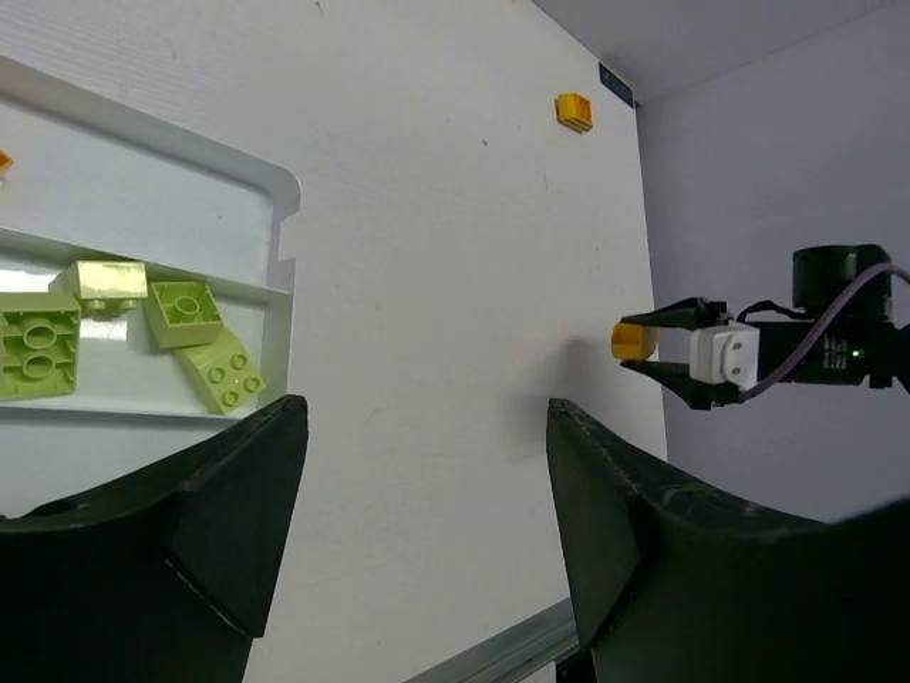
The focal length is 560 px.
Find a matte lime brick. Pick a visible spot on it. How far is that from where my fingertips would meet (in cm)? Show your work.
Where the fingertips would meet: pixel (424, 409), depth ≈ 14.9 cm
Matte lime brick: pixel (181, 312), depth ≈ 31.0 cm
Ahead = object depth - fingertip depth = 31.0 - 14.9 = 16.1 cm
Right of the fingertips ≈ -14.1 cm
Down from the fingertips ≈ -3.6 cm
Total distance = sqrt(ahead^2 + right^2 + down^2) = sqrt(16.1^2 + (-14.1)^2 + (-3.6)^2) = 21.7 cm
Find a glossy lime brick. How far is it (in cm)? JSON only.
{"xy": [39, 323], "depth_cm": 25.8}
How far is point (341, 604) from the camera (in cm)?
39.4
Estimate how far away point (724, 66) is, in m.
0.83
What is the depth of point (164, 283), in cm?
31.1
